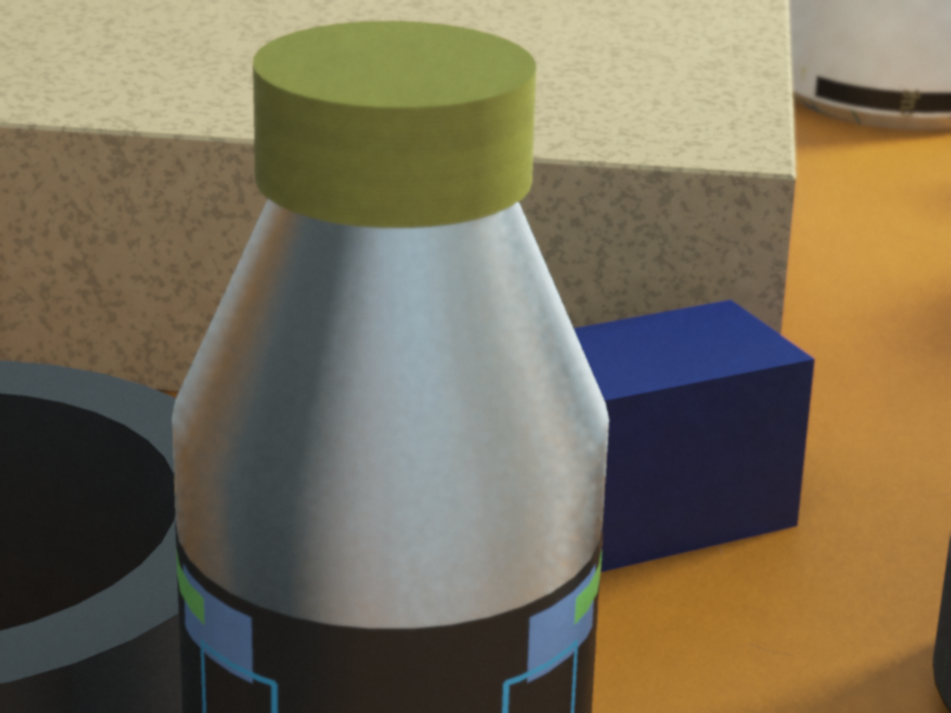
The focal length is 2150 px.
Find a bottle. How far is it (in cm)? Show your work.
Location: (390, 403)
Edges: (191, 366), (588, 366)
Size in the image = 588 − 191 = 397 px
True size ≈ 4.4 cm
Depth = focal length × true size / size in the image = 2150 × 4.4 / 397 = 23.8 cm
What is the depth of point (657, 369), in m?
0.392
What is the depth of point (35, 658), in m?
0.280
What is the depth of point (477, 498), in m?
0.225
